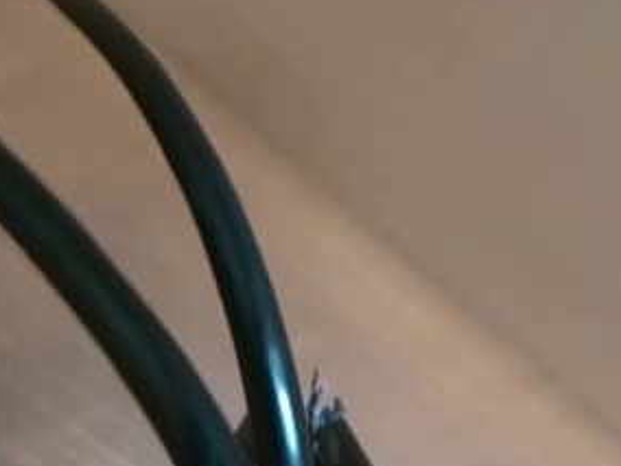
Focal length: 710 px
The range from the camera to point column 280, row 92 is 32.2 cm.
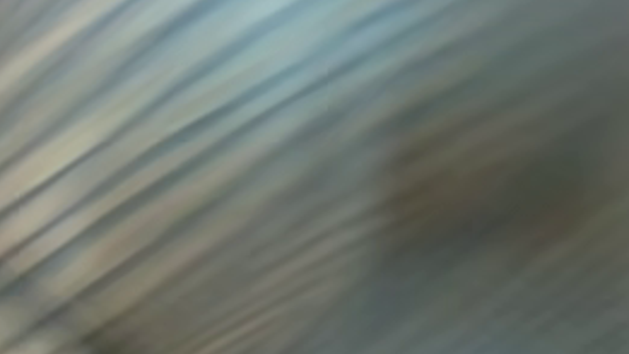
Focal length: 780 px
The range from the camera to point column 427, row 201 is 14.9 cm.
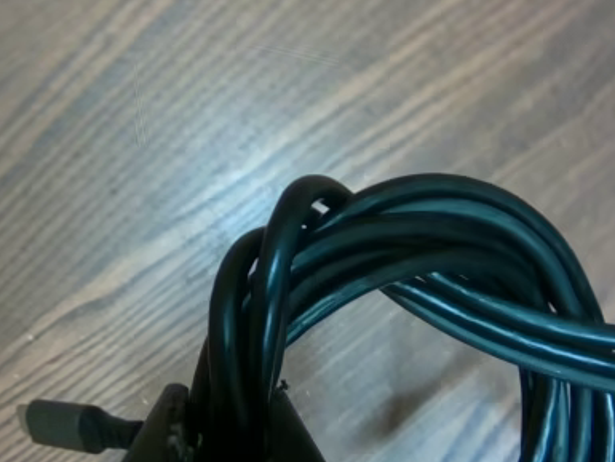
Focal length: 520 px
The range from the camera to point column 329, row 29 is 28.1 cm.
